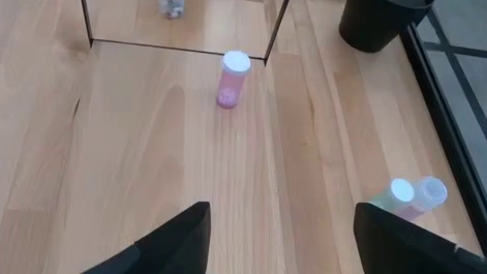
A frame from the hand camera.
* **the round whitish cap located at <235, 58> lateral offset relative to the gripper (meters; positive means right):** -0.026
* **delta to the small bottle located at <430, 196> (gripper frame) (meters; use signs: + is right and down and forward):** [0.182, 0.102, 0.225]
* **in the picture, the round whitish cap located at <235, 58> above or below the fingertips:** above
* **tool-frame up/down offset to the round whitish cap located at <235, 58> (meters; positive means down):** -0.039
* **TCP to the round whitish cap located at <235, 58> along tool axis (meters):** 0.237
